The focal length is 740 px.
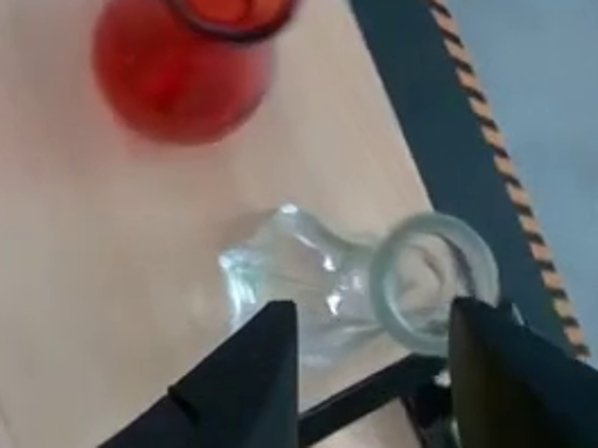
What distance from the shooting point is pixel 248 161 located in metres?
0.308

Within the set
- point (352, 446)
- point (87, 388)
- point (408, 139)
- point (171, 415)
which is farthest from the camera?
point (408, 139)

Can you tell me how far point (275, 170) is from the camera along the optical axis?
0.312m

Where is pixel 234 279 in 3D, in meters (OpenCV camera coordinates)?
(-0.026, 0.023, 0.302)

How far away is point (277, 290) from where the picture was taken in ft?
1.011

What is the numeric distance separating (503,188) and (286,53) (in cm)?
126.4

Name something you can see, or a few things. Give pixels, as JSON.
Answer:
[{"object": "clear vase", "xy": [329, 286]}]

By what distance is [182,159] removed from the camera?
300 millimetres

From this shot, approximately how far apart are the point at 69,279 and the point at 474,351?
222 mm

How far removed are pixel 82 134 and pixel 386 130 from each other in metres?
0.131

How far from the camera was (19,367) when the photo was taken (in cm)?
27.4

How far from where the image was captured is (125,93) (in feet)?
0.865

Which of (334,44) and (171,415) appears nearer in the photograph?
(171,415)

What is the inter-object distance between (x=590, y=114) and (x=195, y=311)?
4.894ft

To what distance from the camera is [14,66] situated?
0.282 metres

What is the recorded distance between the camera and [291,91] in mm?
317

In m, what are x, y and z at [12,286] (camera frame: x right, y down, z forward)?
(-0.107, 0.023, 0.276)

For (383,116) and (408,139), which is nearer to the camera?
(383,116)
